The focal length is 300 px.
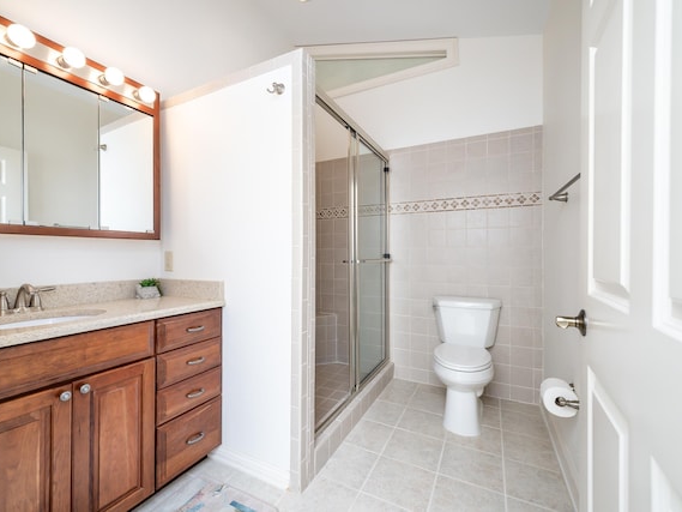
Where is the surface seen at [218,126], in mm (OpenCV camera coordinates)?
(-667, -701, 1596)

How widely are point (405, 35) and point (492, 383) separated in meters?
2.87

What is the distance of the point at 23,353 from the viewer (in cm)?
90

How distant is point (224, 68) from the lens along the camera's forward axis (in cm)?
222

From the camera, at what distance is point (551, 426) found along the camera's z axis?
1871mm

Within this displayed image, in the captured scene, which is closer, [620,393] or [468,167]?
[620,393]

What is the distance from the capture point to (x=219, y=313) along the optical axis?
1.57 metres

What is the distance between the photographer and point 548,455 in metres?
1.71

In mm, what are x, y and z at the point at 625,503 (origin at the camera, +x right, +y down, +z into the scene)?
(470, 411, 523)

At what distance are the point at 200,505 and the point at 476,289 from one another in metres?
2.18

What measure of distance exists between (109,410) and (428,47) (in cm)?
316

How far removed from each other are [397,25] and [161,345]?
275cm

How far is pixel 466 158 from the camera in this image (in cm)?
244

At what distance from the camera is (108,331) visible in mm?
1121

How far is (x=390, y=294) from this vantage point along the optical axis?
8.95 feet

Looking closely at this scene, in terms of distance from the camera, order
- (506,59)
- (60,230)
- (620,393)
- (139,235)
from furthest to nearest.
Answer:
(506,59) → (139,235) → (60,230) → (620,393)

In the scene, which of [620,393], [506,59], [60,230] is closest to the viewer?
[620,393]

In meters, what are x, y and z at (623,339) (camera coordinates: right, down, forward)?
(0.48, 0.14, 0.53)

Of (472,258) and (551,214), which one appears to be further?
(472,258)

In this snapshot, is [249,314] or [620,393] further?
[249,314]

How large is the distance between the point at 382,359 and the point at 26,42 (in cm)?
287

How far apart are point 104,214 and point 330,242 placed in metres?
1.56

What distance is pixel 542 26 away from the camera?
86.3 inches
